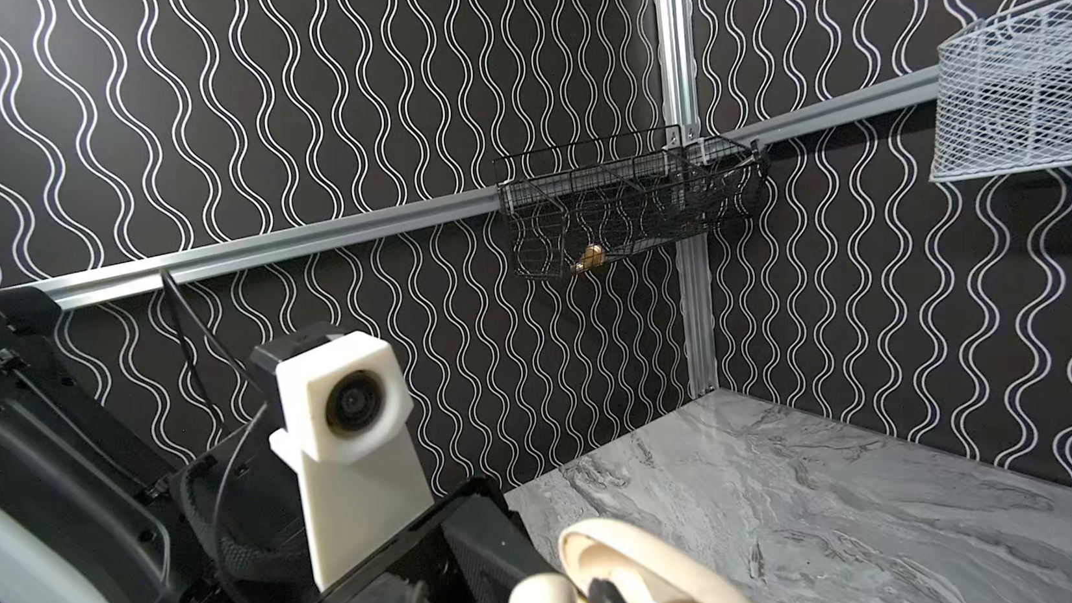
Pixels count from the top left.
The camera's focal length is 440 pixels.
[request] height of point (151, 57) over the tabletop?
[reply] 57.2 cm
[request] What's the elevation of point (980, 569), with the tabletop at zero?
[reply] 0.0 cm
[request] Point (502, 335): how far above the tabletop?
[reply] 19.8 cm
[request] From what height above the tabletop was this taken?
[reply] 35.0 cm
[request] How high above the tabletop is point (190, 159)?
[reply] 47.9 cm
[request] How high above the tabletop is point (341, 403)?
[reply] 31.1 cm
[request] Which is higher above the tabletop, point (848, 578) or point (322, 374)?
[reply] point (322, 374)
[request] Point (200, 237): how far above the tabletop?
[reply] 40.4 cm
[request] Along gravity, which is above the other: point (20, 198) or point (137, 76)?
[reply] point (137, 76)
